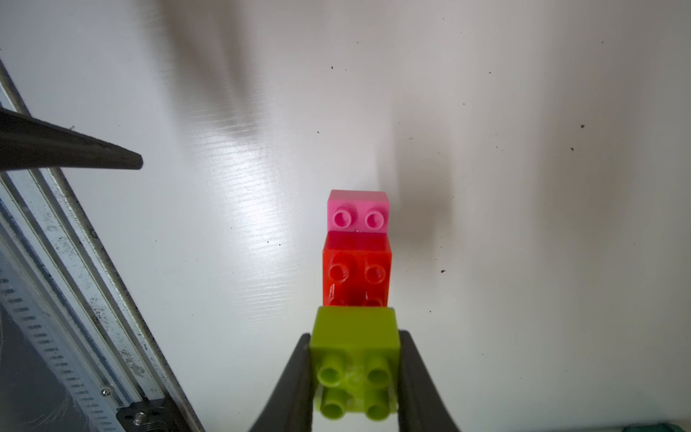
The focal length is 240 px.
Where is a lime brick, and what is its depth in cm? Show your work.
Pixel: (356, 341)
Edges: (311, 362), (398, 363)
Size in pixels = sqrt((398 - 311)**2 + (363 - 362)**2) = 87 px
Physical size ~ 2.9 cm
Distance = focal length * physical size / size in pixels = 240 * 2.9 / 87 = 8.0 cm
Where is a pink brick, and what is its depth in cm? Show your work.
Pixel: (358, 209)
Edges: (328, 210), (388, 212)
Size in pixels = sqrt((388 - 328)**2 + (212 - 210)**2) = 60 px
Physical size ~ 2.9 cm
Distance = focal length * physical size / size in pixels = 240 * 2.9 / 60 = 11.6 cm
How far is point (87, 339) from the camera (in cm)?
26.9
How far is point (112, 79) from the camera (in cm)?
18.8
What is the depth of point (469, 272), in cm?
24.7
